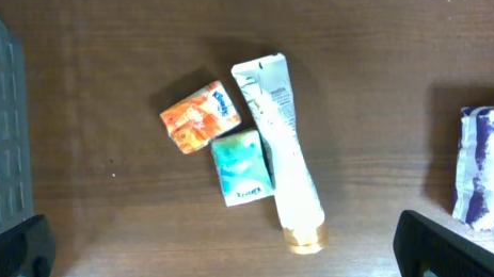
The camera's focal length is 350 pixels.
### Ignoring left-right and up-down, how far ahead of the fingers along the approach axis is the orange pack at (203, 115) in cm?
26.2 centimetres

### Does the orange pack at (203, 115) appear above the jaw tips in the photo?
yes

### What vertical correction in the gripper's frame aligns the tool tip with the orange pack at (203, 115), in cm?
down by 9.7 centimetres

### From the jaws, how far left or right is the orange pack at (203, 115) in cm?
left by 2.6 centimetres

